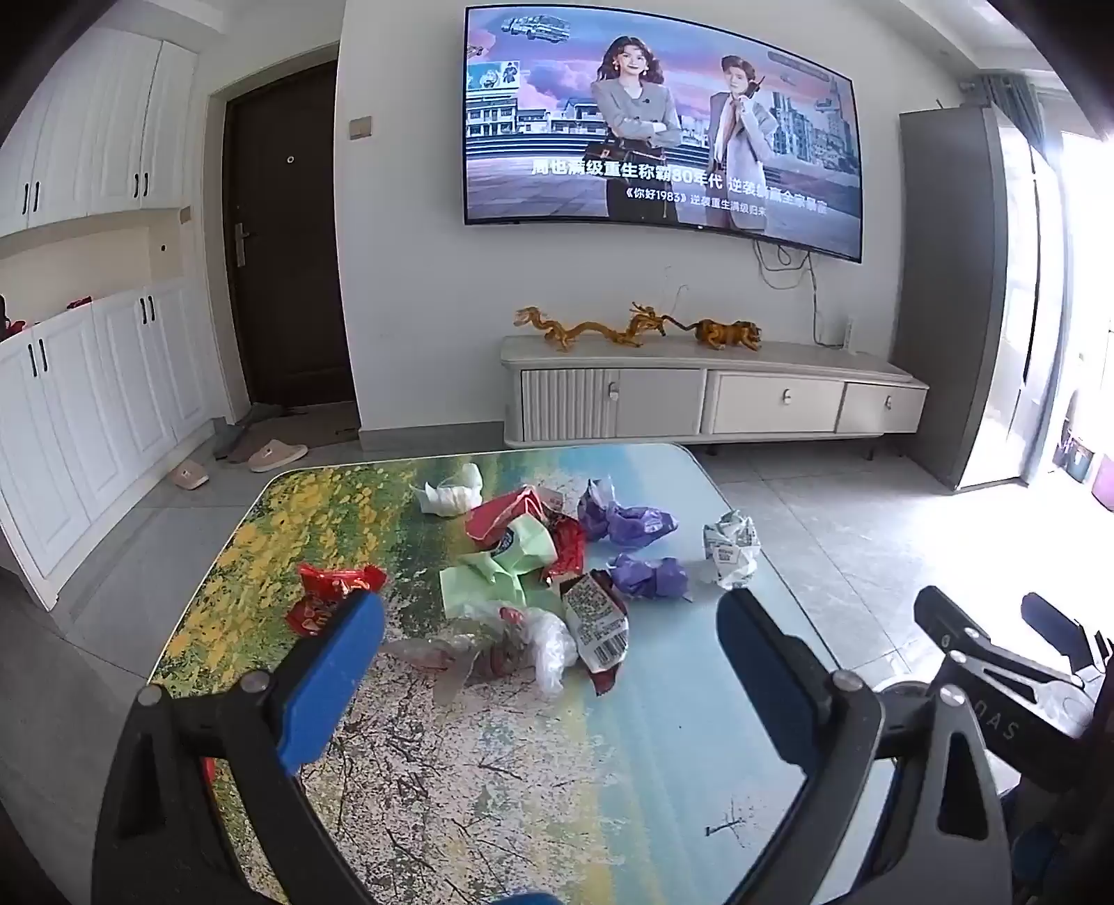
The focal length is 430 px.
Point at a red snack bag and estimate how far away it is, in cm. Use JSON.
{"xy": [485, 523], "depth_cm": 37.1}
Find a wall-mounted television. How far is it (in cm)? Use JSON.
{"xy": [593, 114], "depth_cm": 101.1}
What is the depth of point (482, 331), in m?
1.416
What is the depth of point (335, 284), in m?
1.797
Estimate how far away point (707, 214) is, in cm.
119.4
